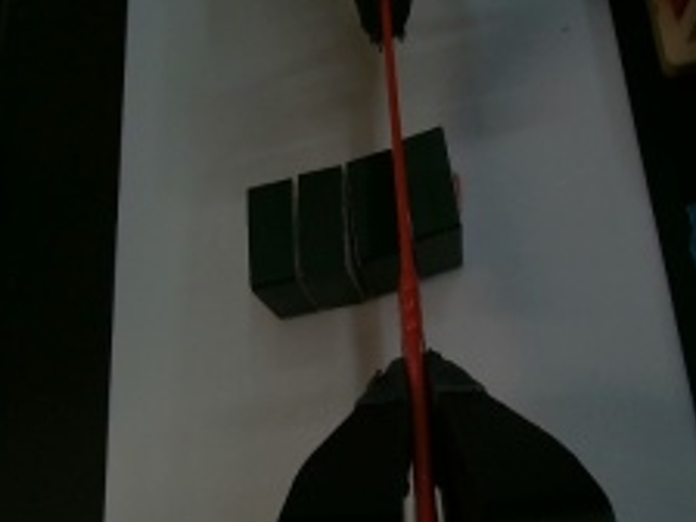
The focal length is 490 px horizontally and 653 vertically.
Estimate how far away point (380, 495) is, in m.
0.08
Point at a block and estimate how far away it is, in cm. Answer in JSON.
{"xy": [271, 209], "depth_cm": 21.8}
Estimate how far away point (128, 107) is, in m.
0.30
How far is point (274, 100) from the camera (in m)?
0.28
